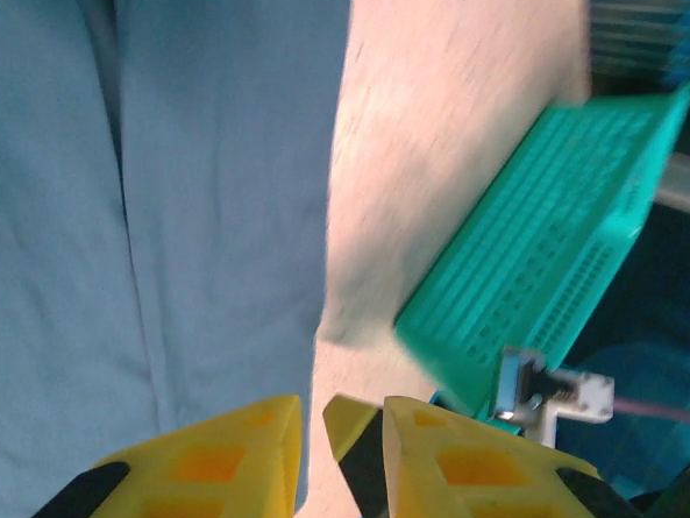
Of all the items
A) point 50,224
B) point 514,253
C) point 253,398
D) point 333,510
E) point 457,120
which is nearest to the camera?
point 50,224

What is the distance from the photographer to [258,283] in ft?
0.80

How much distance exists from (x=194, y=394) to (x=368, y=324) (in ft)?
0.51

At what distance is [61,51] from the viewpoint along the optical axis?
0.437 feet

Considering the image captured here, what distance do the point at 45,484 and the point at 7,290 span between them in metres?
0.10

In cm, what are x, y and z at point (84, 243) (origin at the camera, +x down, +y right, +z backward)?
(-0.6, -9.6, -16.4)

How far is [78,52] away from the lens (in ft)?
0.45

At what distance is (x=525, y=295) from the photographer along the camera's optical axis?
0.34 m

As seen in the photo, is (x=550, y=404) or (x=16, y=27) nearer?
(x=16, y=27)

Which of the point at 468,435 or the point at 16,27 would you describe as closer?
the point at 468,435

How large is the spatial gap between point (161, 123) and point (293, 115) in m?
0.07

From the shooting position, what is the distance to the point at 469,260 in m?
0.38

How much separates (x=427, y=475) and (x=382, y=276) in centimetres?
28.5

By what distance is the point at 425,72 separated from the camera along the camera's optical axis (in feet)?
0.90

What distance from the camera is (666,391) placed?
1.744ft

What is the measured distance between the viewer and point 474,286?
369 mm

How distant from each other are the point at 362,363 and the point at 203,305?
0.20 m

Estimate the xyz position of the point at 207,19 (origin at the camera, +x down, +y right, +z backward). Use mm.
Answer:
(-88, -50, -162)

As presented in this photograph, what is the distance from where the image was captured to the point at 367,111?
9.84 inches

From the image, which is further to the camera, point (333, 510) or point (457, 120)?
point (333, 510)

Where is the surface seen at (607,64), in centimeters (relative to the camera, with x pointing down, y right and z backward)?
(-19.9, 27.0, -46.2)

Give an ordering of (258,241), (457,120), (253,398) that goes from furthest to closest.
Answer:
(457,120)
(253,398)
(258,241)

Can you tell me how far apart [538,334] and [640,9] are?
1.061ft
